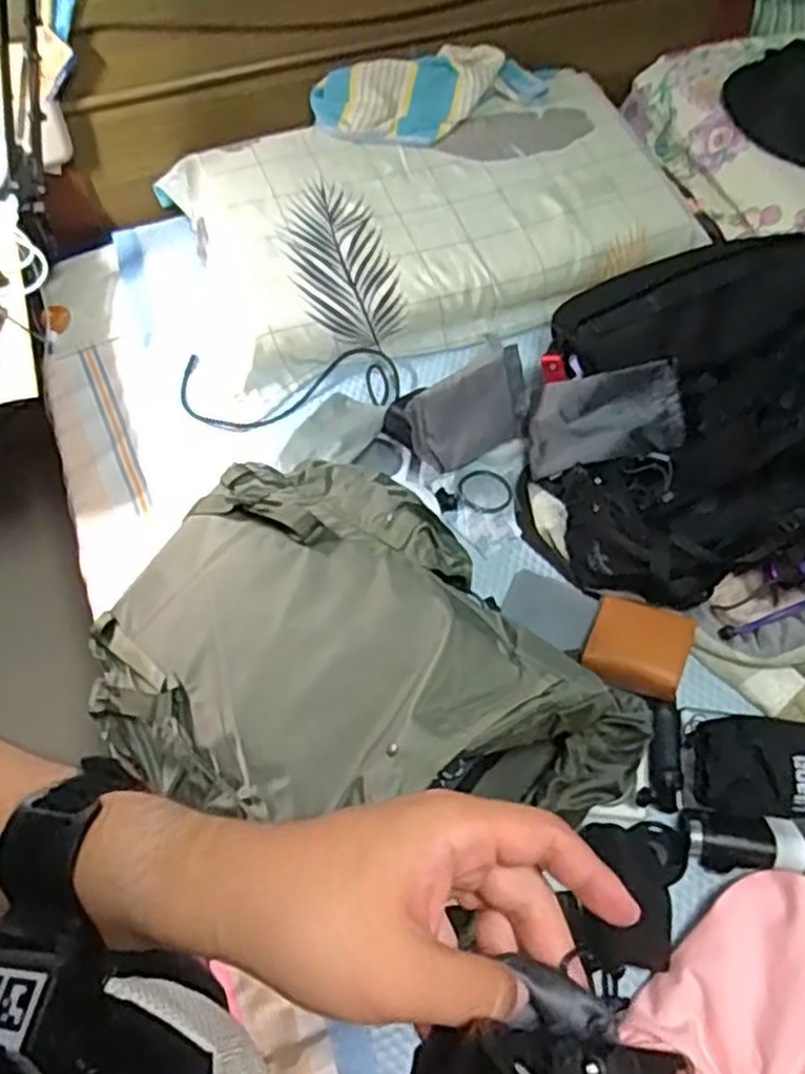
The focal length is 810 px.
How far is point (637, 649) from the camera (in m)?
0.868
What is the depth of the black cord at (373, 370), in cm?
110.0
